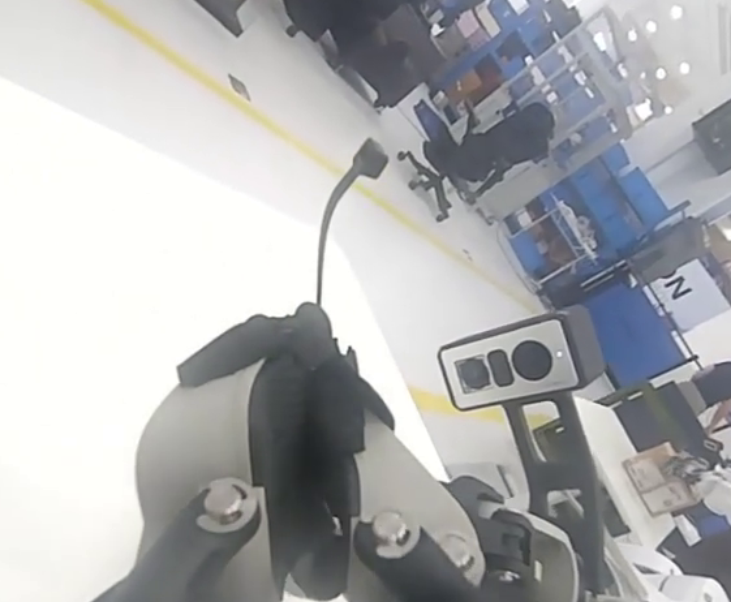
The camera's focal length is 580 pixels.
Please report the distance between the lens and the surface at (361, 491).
10.0 centimeters
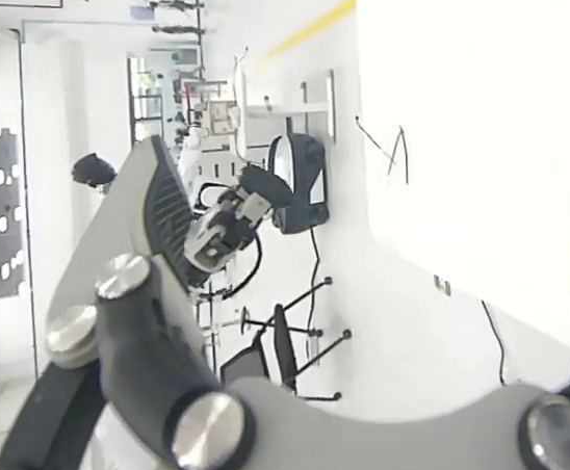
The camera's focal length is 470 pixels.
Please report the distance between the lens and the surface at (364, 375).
305.4 centimeters
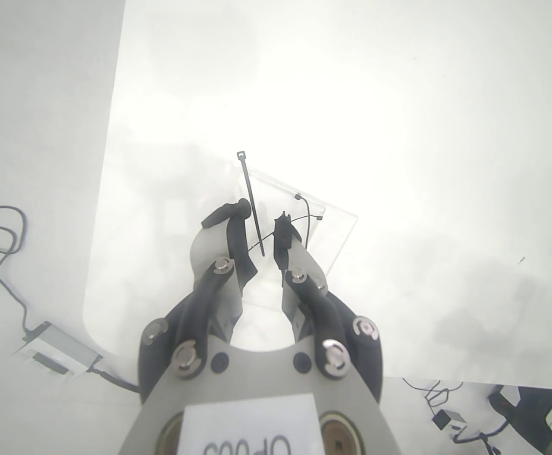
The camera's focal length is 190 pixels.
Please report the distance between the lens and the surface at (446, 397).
159.0 centimeters
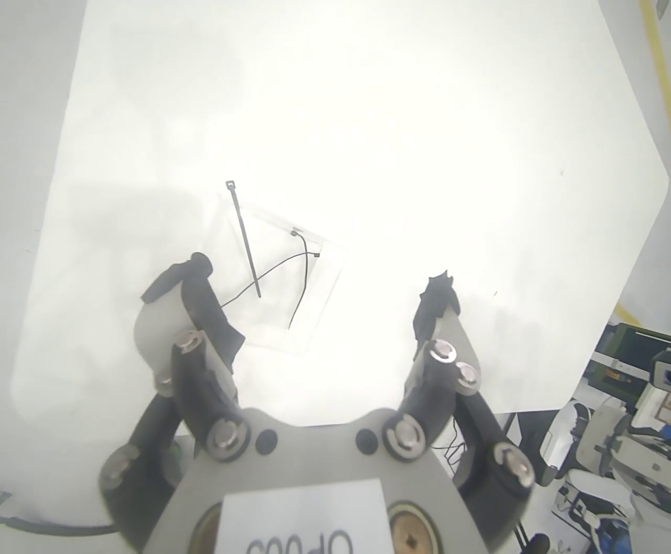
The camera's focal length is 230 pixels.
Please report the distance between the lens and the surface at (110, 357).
17.0 centimeters
